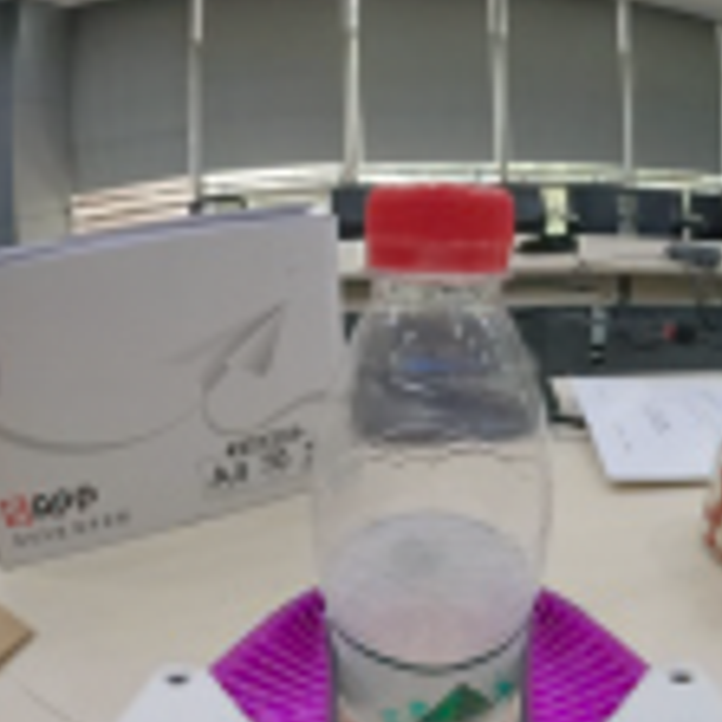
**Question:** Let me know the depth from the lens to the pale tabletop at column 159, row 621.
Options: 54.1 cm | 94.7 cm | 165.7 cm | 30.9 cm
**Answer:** 30.9 cm

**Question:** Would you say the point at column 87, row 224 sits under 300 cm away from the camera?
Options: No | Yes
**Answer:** No

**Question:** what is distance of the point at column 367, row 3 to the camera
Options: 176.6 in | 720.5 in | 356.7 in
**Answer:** 176.6 in

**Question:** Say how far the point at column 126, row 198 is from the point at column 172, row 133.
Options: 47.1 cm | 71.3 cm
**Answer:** 71.3 cm

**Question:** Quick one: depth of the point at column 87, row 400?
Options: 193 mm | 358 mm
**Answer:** 358 mm

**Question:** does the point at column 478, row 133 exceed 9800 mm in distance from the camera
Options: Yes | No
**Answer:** No

